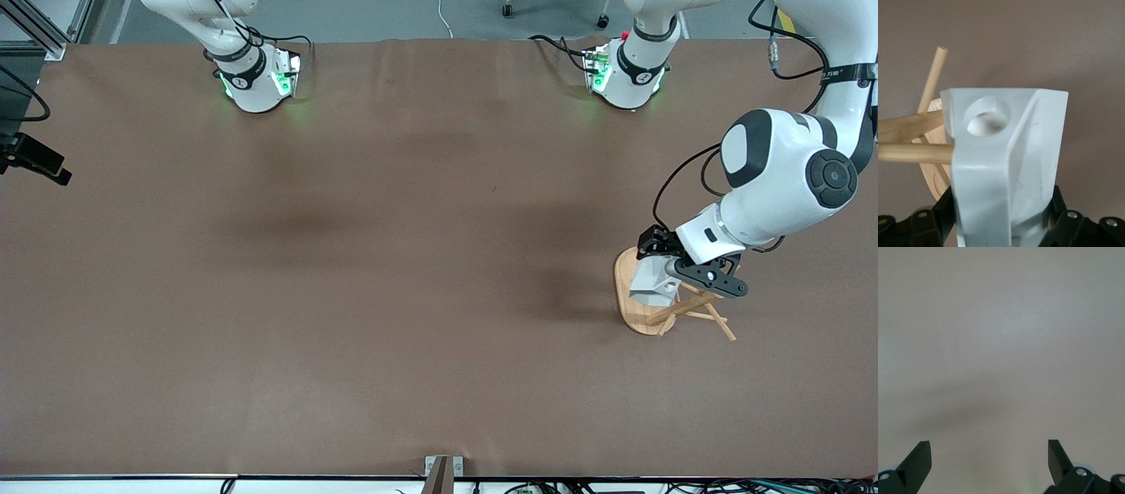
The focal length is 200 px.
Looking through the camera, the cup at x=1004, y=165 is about 90mm away.
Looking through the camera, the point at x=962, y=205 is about 100mm away.
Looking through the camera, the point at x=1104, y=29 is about 366mm away.
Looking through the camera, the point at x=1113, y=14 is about 364mm away.
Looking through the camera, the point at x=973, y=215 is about 102mm away.
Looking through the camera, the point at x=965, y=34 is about 352mm away.
